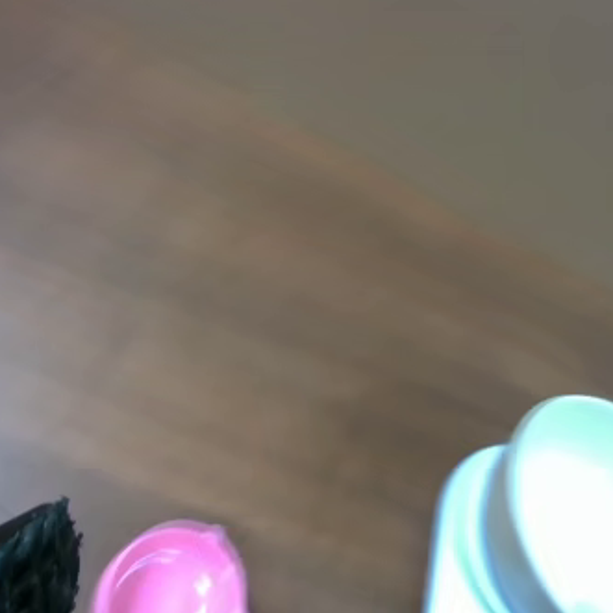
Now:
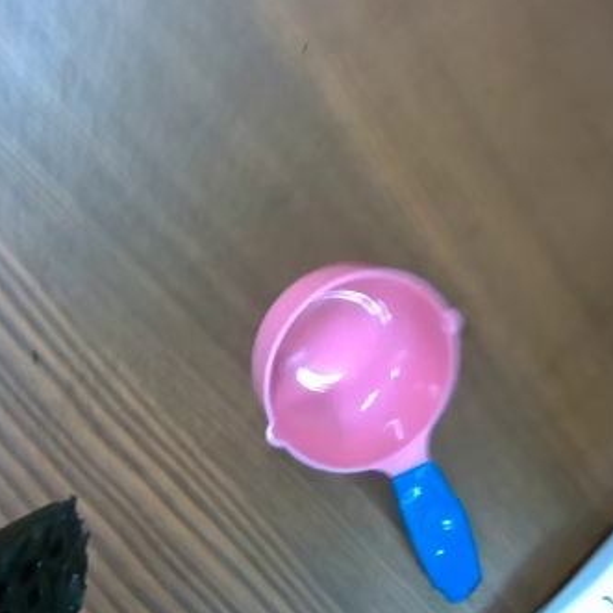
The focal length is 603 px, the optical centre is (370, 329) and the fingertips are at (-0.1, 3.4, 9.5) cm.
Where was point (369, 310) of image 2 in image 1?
[162, 559]
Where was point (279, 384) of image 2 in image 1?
out of view
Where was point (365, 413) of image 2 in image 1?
out of view
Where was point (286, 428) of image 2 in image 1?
out of view
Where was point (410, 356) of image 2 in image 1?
[208, 569]
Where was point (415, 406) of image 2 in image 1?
[228, 597]
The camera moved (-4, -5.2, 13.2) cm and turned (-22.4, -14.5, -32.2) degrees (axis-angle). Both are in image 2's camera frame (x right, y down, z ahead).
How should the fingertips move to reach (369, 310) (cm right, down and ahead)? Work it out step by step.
Same point in image 1: (162, 559)
Lens distortion: small
Without the rotation = (162, 559) rotated by (22.4, 14.5, 32.2) degrees = (302, 227)
Parallax in y = 227 - 310 = -83 px
Pixels from centre = 227 - 329 = -102 px
Depth = (focal length × move down - pixels from centre × move ahead) / parallax = (603 × (-5.2) - (-102) × 13.2) / (-83) = (-3135.6 - (-1346.4)) / (-83) = -1789.2 / (-83) = 21.6 cm
Right of the camera = (x - centre x) × depth / focal length = (369 - 370) × 21.6 / 603 = 0.0 cm
Down from the camera = (y - centre y) × depth / focal length = (310 - 329) × 21.6 / 603 = -0.7 cm
From the fingertips = (right, down, depth) - fingertips = (0.0, -0.7, 21.6) - (-0.1, 3.4, 9.5) = (0.1, -4.1, 12.1) cm
Between the fingers? no
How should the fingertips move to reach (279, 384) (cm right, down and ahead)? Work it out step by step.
Same point in image 1: out of view, so can't triangulate
Estimated depth ≈ 22.2 cm
Right of the camera = (x - centre x) × depth / focal length = (279 - 370) × 22.2 / 603 = -3.4 cm
Down from the camera = (y - centre y) × depth / focal length = (384 - 329) × 22.2 / 603 = 2.0 cm
From the fingertips = (right, down, depth) - fingertips = (-3.4, 2.0, 22.2) - (-0.1, 3.4, 9.5) = (-3.3, -1.4, 12.7) cm
Between the fingers? no
